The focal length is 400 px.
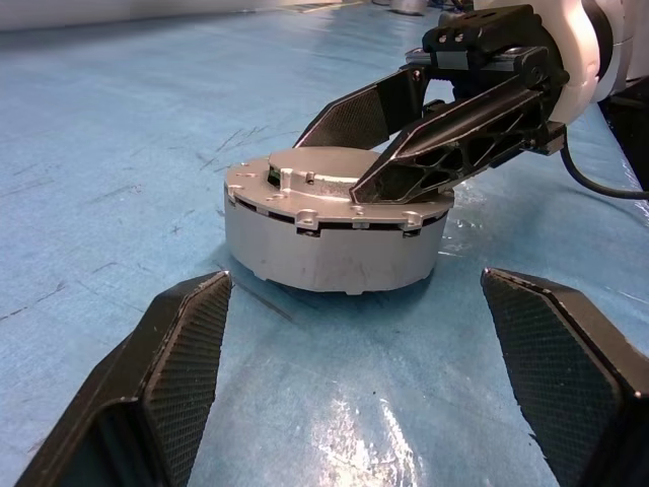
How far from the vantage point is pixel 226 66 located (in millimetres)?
435

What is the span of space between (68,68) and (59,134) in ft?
0.538

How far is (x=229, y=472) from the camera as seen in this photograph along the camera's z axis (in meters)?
0.106

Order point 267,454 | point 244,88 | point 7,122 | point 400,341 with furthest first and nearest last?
point 244,88 > point 7,122 > point 400,341 > point 267,454

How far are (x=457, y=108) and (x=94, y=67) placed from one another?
393 mm

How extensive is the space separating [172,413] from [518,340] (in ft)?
0.236

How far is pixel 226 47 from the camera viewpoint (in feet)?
1.674

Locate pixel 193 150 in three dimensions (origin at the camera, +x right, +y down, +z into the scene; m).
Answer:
(-0.087, -0.062, 0.261)

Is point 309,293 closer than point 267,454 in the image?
No

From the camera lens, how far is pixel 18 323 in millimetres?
138

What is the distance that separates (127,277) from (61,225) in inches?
2.12

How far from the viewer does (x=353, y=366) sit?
0.137 m

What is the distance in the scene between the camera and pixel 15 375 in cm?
12.2

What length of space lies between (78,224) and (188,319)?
144 millimetres

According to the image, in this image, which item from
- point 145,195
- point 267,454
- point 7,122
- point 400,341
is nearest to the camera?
point 267,454

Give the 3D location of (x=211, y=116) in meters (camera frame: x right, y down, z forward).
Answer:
(-0.090, -0.102, 0.313)

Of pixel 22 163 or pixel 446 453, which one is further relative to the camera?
pixel 22 163

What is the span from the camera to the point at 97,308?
0.482 feet

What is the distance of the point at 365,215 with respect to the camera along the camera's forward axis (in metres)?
0.130

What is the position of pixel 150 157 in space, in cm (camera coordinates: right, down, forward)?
(-10.9, -5.5, 24.7)

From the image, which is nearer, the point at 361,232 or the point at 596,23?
the point at 361,232

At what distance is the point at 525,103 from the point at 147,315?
134mm

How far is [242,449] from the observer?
112 mm
